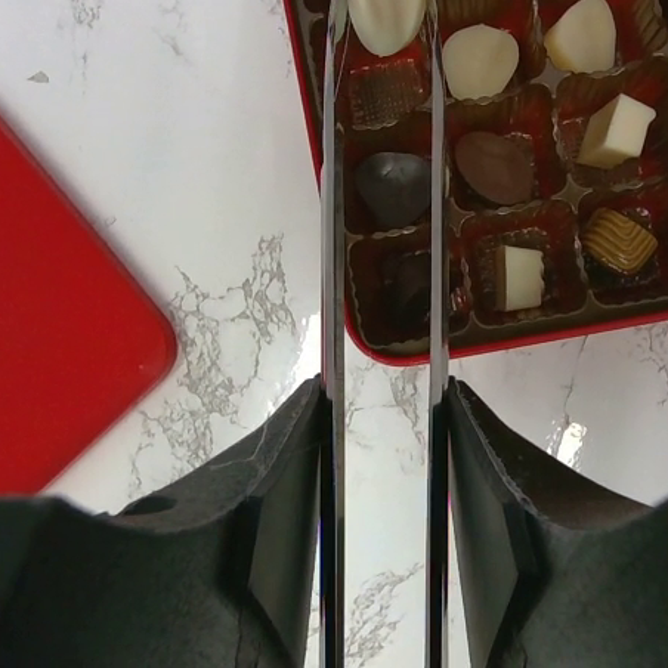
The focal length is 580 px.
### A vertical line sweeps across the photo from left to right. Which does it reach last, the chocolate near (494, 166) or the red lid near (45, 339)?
the chocolate

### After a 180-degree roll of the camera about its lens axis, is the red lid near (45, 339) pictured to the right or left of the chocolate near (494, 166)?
right

